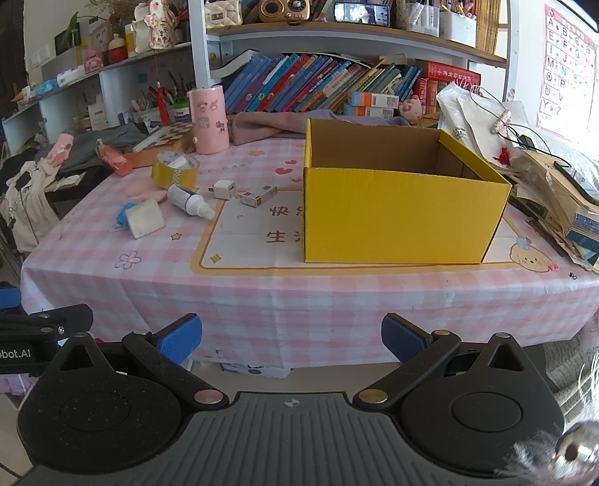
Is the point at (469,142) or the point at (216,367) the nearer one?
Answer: point at (469,142)
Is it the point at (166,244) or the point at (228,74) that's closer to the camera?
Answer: point at (166,244)
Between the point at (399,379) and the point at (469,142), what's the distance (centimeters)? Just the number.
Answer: 62.5
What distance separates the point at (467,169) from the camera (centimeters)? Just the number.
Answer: 32.3
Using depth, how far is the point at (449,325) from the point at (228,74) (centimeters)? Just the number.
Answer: 79.8
